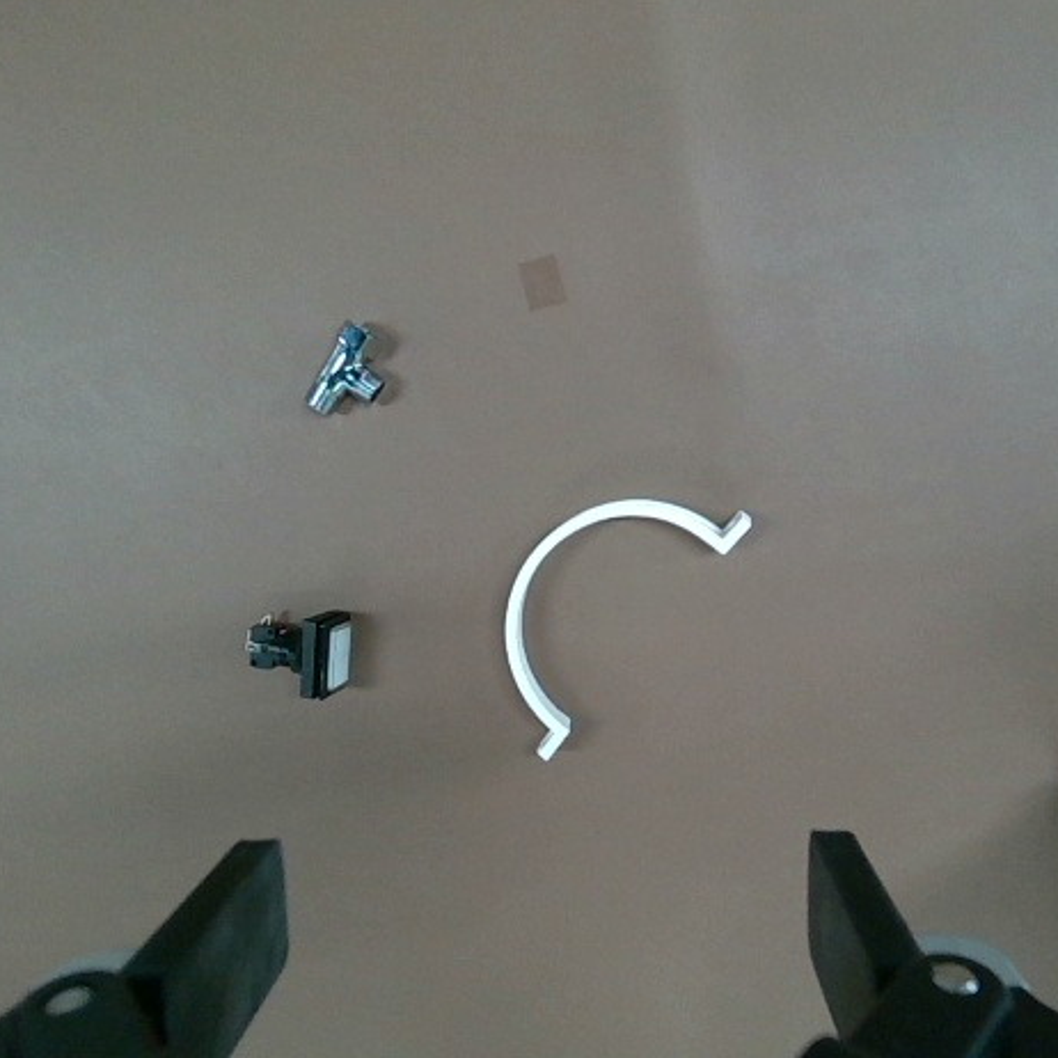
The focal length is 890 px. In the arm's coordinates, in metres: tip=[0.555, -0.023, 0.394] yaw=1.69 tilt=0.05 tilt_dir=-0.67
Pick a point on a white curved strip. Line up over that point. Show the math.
White curved strip: pixel (617, 509)
Spot straight below the gripper: (614, 539)
Error right in the picture ~ 0.002 m
Error up in the picture ~ 0.020 m
Picture right, in the arm's axes = (cos(yaw), sin(yaw)) = (cos(1.69), sin(1.69)) = (-0.119, 0.993)
Picture up, in the arm's axes = (-sin(yaw), cos(yaw)) = (-0.993, -0.119)
Move = error right * picture right + error up * picture up = 0.002 * (-0.119, 0.993) + 0.020 * (-0.993, -0.119) = (-0.020, 0.000) m
Goal = tip + move = (0.555, -0.023) + (-0.020, 0.000) = (0.535, -0.023) m
Length of the move = sqrt((-0.020)**2 + 0.000**2) = 0.02000 m
Already lined up (within 0.02 m)? 0.02000 >= 0.02, so no
